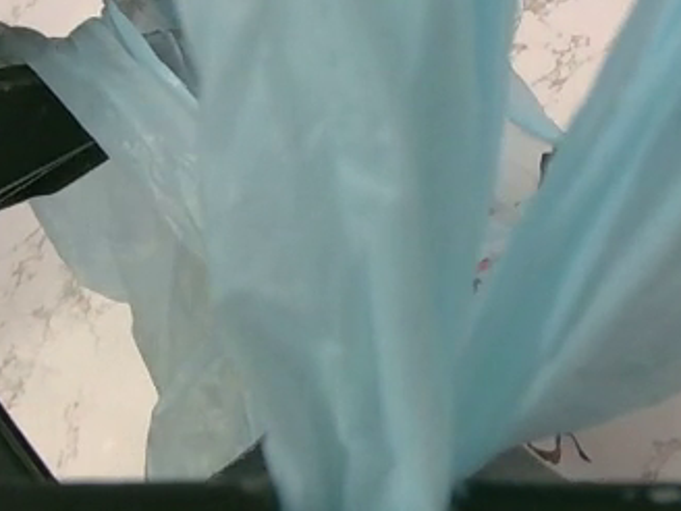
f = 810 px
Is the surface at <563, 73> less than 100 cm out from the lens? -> yes
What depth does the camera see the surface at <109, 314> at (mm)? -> about 494 mm
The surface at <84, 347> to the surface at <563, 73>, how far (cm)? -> about 32.6 cm
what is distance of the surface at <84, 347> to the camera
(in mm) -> about 490 mm
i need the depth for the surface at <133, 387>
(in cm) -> about 46.9 cm
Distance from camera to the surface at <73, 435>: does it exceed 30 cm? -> yes
